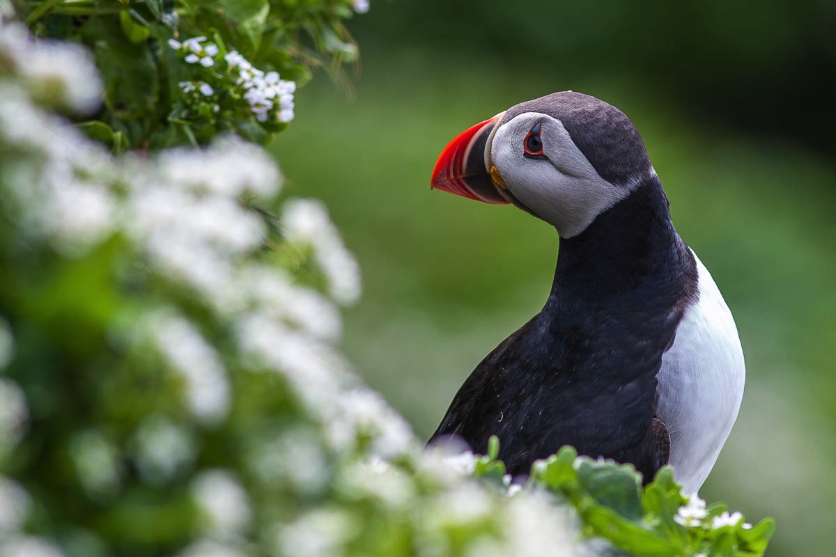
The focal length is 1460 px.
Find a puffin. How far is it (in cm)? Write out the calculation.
Location: (599, 305)
Edges: (539, 97), (646, 482)
Size in pixels = sqrt((646 - 539)^2 + (482 - 97)^2) = 400 px
True size: about 15.5 cm
Depth = focal length * true size / size in pixels = 1460 * 15.5 / 400 = 56.6 cm
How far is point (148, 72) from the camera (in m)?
0.52
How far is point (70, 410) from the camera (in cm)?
33.7
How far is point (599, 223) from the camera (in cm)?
57.0
